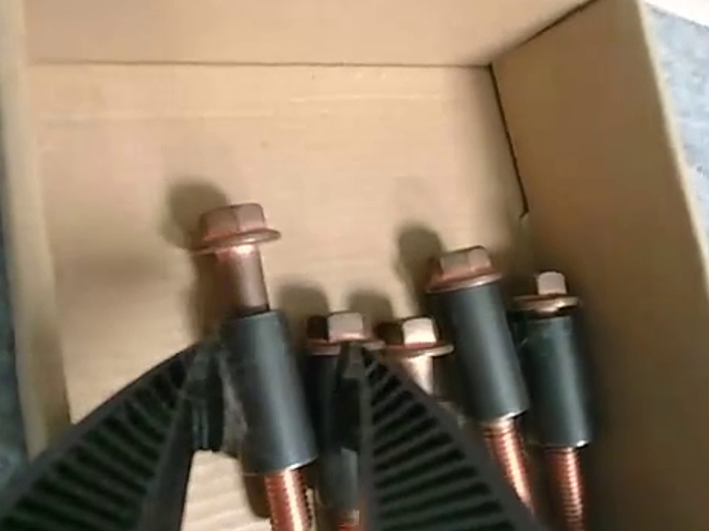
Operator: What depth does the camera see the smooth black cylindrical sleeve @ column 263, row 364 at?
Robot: 15.0 cm
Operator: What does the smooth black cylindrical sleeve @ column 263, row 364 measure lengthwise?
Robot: 3.3 cm
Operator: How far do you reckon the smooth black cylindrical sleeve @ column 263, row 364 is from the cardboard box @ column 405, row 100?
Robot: 9.6 cm
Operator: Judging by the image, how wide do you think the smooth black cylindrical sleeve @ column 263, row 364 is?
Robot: 1.4 cm
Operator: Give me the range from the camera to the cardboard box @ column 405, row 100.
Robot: 20.5 cm
